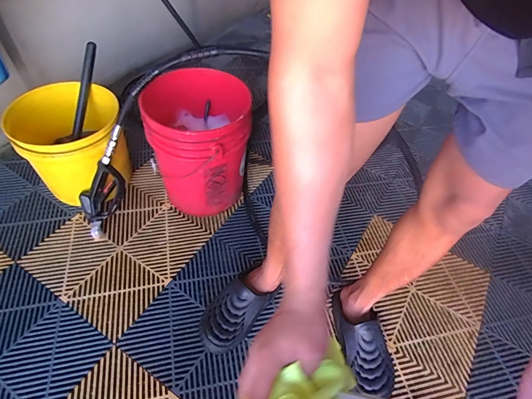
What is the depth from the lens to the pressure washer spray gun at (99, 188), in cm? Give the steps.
Opposite edges: (118, 125), (94, 239)
Real size parallel to the image plane: about 34.4 cm
Size in the image = sqrt((118 - 94)^2 + (239 - 125)^2) = 116 px
Focal length: about 340 px
Depth = focal length * real size / size in the image = 340 * 34.4 / 116 = 100.8 cm
